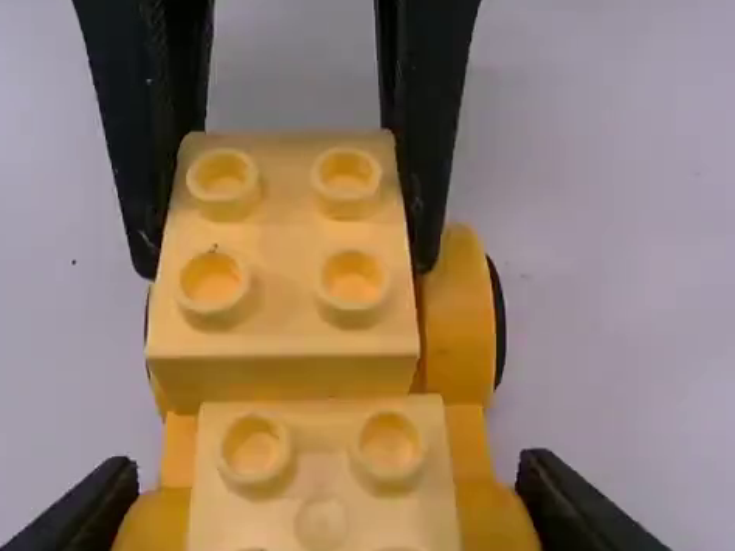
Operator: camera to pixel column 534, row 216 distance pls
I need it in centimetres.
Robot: ~14.9 cm.
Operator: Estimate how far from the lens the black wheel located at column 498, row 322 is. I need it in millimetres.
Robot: ~106 mm.
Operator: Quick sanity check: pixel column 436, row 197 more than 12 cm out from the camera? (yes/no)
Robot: No.
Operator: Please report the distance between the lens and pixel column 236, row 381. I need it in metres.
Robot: ~0.076 m.
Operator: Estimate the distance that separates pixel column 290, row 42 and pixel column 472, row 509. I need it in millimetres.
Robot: ~152 mm.
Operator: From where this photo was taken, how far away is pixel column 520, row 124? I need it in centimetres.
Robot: ~16.7 cm.
